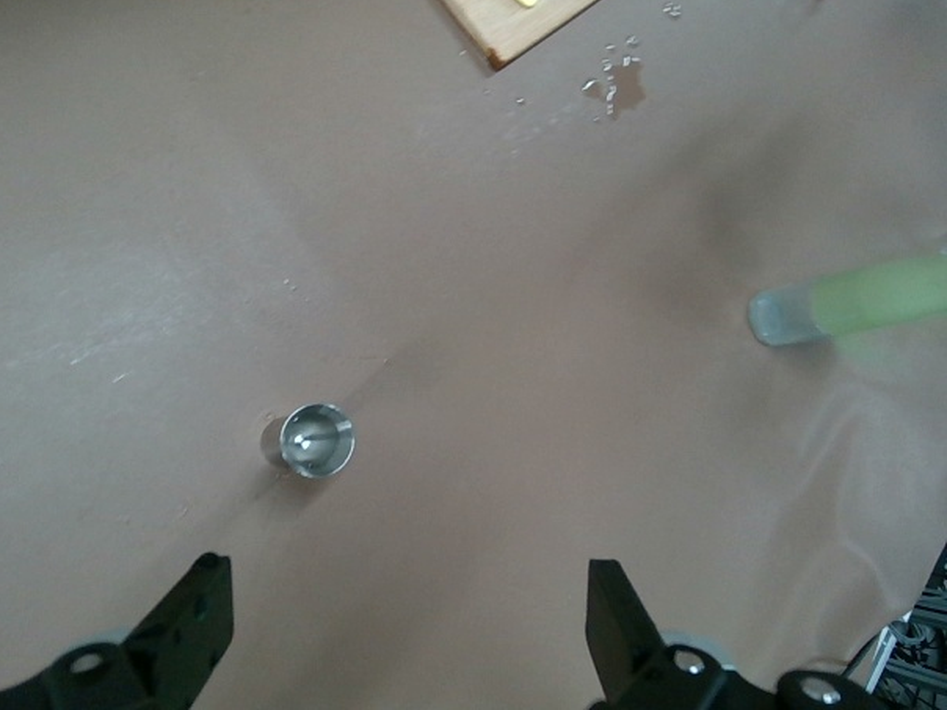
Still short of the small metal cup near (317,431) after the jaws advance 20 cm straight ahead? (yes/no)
yes
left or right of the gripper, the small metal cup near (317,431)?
left
